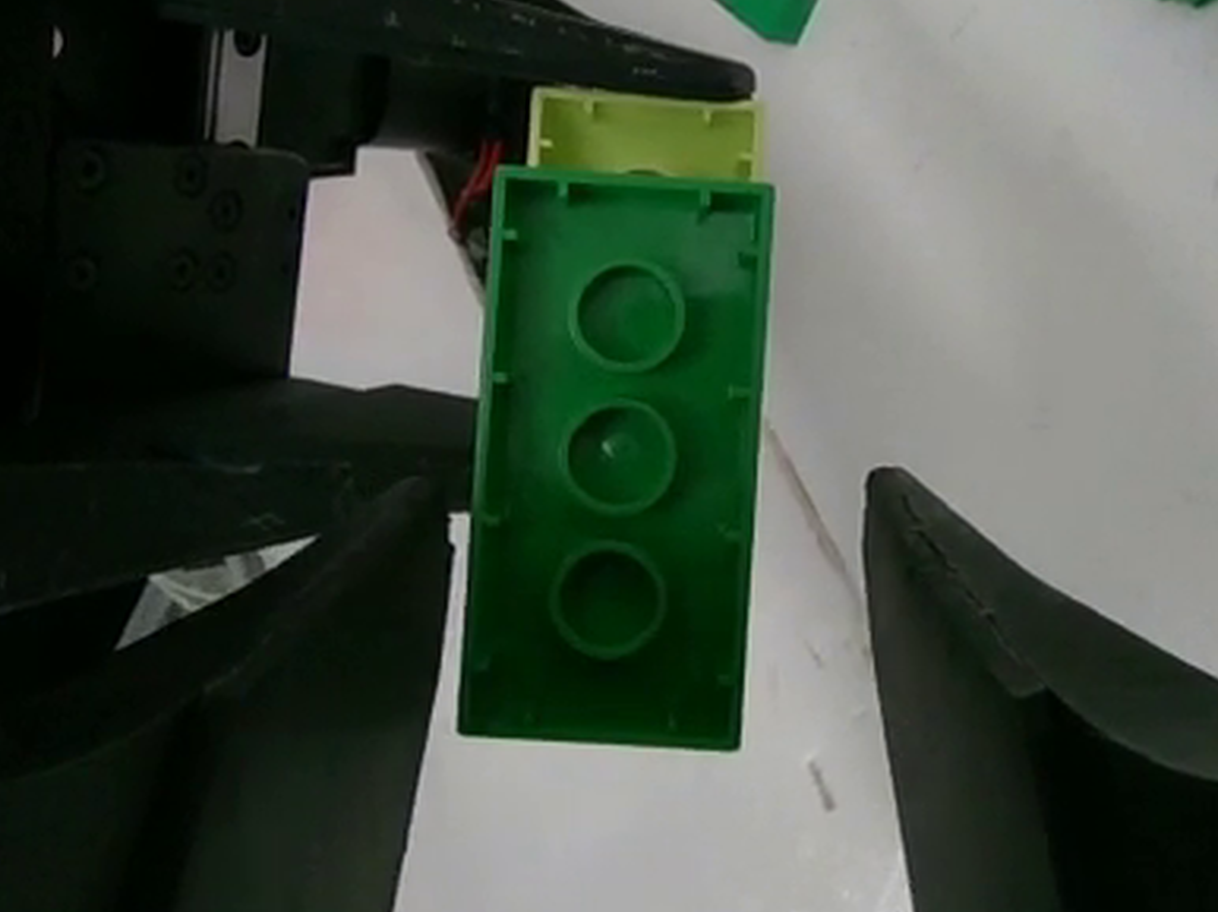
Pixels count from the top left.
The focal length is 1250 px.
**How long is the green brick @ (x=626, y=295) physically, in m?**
0.063

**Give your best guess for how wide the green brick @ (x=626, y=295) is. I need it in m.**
0.031

